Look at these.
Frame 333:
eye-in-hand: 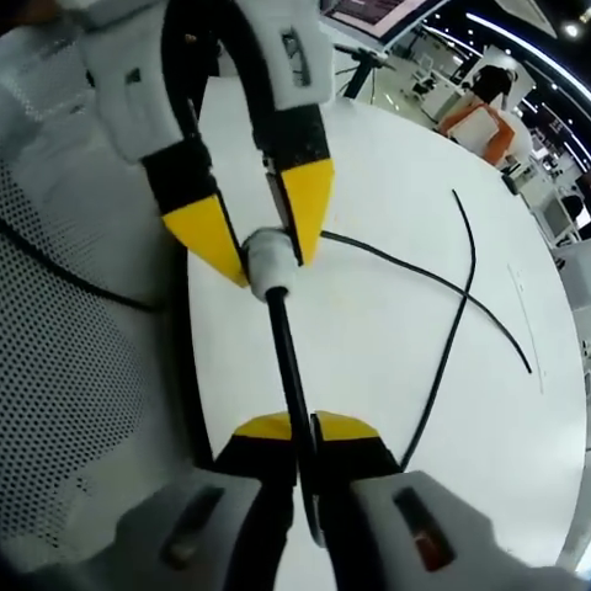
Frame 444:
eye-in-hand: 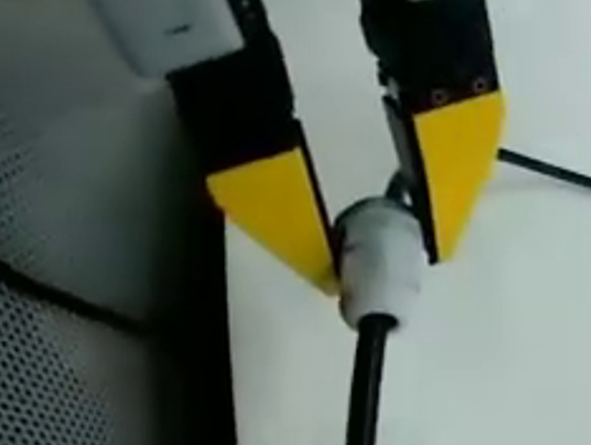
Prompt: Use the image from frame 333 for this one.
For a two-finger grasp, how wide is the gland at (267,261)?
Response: About 1.9 cm

